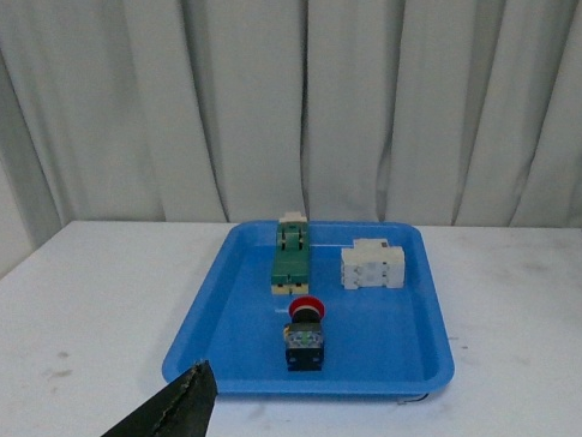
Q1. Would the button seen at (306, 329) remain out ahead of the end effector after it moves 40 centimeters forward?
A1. No.

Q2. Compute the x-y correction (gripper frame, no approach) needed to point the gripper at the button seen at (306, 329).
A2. Left 5.7 centimeters, down 21.0 centimeters.

